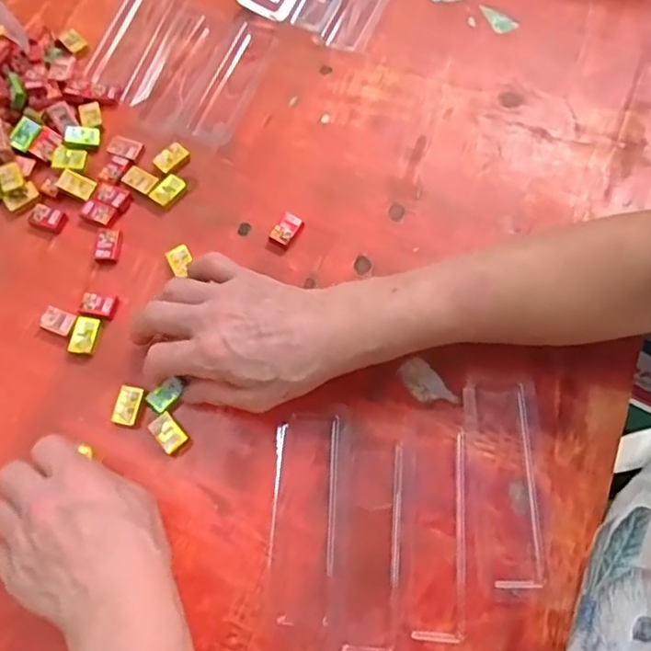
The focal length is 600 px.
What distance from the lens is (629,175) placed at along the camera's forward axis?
0.46 m

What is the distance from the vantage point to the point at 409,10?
21.00 inches

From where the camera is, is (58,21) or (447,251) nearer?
(447,251)

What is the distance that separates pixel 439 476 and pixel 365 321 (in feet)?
0.37

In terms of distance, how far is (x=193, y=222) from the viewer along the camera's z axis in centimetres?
45.8

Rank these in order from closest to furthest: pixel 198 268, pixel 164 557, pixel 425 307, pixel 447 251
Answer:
pixel 164 557 → pixel 425 307 → pixel 198 268 → pixel 447 251

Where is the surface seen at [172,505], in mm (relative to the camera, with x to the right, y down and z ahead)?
(-98, 116, 383)

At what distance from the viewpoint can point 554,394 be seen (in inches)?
15.72

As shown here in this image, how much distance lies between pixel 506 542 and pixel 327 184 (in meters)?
0.28

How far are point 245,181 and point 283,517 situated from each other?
255 mm

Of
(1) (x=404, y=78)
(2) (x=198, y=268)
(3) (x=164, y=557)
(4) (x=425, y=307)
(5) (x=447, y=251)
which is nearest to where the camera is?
(3) (x=164, y=557)

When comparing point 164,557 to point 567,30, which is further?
point 567,30

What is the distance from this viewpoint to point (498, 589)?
1.160 ft

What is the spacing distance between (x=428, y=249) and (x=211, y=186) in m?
0.18

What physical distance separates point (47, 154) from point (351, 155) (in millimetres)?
243

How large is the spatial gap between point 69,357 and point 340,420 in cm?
19.5

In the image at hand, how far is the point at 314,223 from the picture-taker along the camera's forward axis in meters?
0.45

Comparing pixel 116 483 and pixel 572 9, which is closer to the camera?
pixel 116 483

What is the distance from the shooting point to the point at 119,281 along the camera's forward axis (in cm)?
44.0

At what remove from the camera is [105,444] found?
0.40 m

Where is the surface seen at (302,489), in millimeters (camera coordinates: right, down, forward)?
(-14, 104, 379)

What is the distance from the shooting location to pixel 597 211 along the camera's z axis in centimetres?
44.6

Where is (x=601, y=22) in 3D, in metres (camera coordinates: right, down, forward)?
(0.239, -0.262, 0.515)
